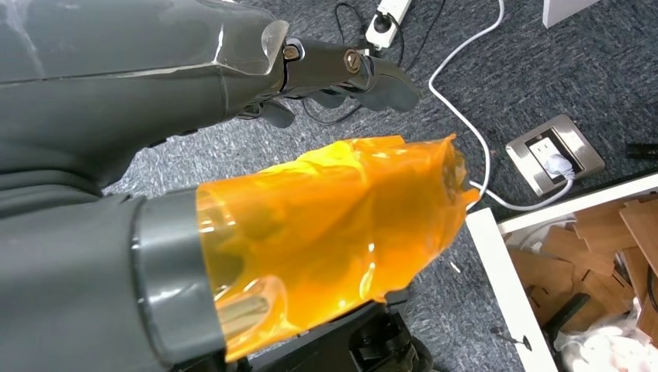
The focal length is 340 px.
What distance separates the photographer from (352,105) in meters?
0.64

